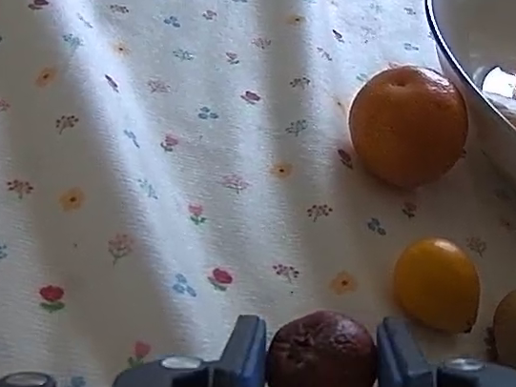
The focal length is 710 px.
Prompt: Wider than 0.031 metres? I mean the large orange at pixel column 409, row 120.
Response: Yes

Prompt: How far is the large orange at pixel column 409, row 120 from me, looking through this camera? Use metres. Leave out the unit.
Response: 0.235

